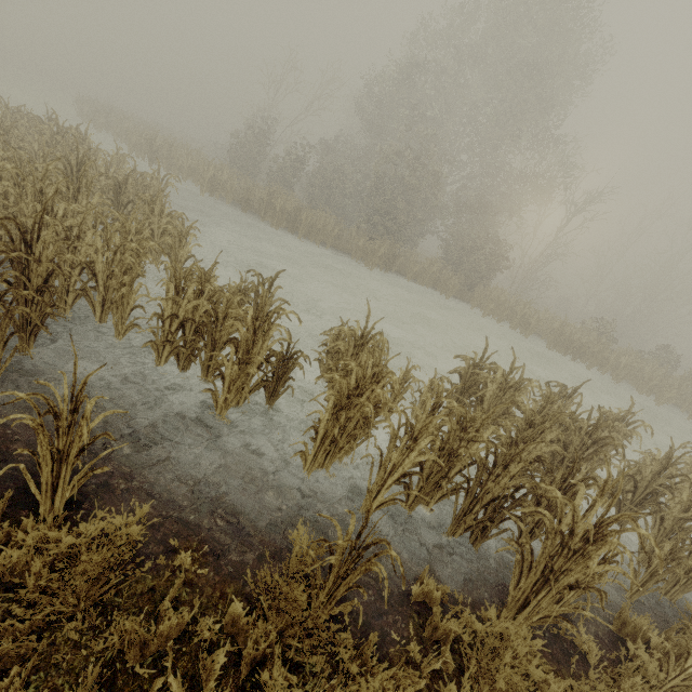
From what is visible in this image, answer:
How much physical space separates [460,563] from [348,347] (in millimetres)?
3171

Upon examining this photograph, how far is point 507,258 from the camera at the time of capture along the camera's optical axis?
73.3 ft

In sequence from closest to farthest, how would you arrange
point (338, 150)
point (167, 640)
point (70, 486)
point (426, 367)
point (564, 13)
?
point (167, 640) < point (70, 486) < point (426, 367) < point (564, 13) < point (338, 150)

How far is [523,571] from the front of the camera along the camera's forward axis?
3912 mm

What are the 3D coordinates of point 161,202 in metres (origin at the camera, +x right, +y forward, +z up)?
(-4.21, 7.89, 3.27)

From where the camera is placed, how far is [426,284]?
21.8 meters

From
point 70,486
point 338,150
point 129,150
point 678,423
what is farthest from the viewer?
point 338,150

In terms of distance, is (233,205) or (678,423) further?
(233,205)

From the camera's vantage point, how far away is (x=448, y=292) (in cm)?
2056

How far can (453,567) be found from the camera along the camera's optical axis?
13.6ft

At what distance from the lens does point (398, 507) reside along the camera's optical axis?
4.66m

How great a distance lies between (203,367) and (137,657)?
351 centimetres

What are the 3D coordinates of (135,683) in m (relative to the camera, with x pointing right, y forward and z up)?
(-1.38, 2.27, -2.22)

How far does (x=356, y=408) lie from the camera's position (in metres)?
4.32

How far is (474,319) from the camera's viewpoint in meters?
19.3

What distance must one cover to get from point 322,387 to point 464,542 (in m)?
3.46

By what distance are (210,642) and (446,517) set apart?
330cm

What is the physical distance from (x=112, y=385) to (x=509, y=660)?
17.0 feet

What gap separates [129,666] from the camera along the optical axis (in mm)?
2328

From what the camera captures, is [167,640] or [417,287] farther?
[417,287]

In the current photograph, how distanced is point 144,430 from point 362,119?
26.3m

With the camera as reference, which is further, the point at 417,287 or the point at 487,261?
the point at 487,261

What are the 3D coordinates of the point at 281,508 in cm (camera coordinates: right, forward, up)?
(-73, 391, -184)
